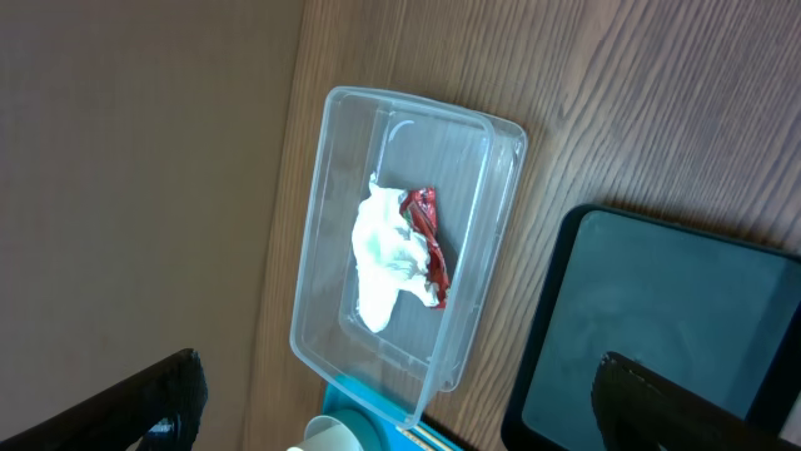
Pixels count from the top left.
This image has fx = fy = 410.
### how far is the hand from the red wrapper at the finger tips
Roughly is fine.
Right now, the red wrapper is 0.38 m from the gripper tips.

